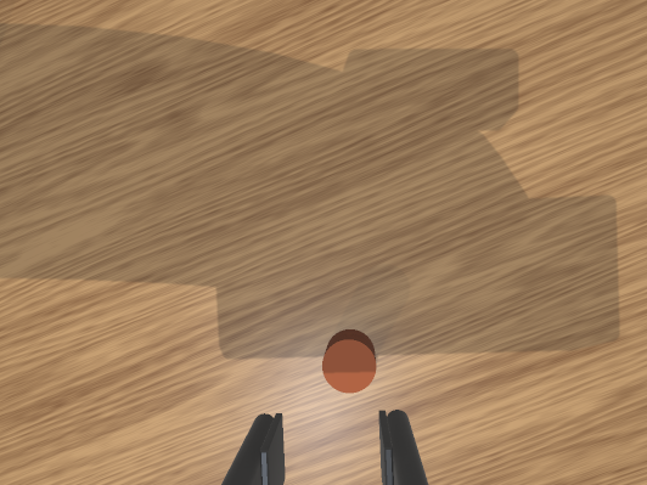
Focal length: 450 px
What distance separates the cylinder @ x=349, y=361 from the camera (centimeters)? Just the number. 27.2
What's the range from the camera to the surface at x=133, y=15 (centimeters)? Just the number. 31.0
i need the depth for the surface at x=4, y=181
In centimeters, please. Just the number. 32.0
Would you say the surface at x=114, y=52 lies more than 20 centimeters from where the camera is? Yes.
